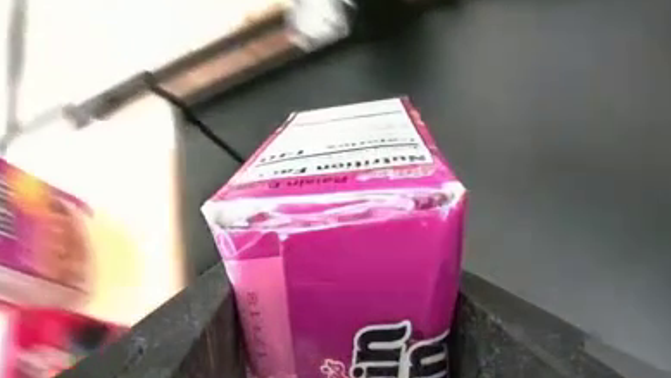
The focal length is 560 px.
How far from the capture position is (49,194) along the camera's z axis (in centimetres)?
36.0

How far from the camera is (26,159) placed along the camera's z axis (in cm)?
44.6

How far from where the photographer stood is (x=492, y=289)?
0.095 metres

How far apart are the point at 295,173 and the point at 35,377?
202 mm

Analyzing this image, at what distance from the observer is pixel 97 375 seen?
0.060 metres

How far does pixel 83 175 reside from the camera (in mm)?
414

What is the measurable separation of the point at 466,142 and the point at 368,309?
1.338 feet

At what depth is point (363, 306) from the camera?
8.7 centimetres

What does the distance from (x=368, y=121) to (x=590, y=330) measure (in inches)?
13.27

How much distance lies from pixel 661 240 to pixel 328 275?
387 millimetres

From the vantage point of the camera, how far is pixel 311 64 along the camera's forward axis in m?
0.567

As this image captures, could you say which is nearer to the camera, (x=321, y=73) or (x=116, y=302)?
(x=116, y=302)

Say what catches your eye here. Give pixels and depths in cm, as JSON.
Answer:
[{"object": "pink box", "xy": [354, 302], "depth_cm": 8.7}]

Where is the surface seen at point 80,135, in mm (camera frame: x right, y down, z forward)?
(-205, -43, 432)

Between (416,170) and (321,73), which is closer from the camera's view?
(416,170)

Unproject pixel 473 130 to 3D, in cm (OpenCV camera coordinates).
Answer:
(11.4, -4.9, 48.0)

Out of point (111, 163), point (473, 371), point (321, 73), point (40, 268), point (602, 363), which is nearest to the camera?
point (602, 363)

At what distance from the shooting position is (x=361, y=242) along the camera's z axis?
83 mm
